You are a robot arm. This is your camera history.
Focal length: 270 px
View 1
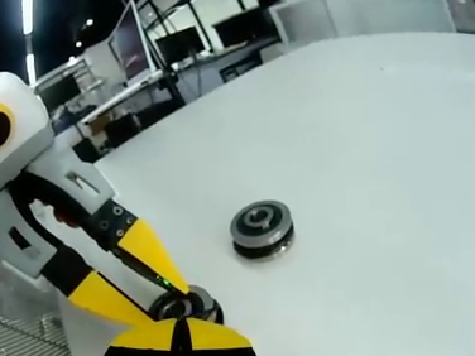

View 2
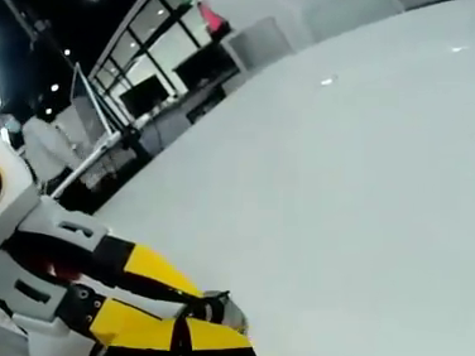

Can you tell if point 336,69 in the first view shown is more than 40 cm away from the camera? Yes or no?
yes

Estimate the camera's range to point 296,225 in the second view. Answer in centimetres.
19.0 cm, roughly.

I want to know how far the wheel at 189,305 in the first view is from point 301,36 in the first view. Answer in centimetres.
Around 186.4 cm, point to point.

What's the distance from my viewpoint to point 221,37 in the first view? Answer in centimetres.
Estimated at 311.5 cm.

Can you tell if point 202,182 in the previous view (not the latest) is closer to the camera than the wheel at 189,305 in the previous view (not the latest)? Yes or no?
no

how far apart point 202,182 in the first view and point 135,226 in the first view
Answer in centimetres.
Approximately 15.2 cm.

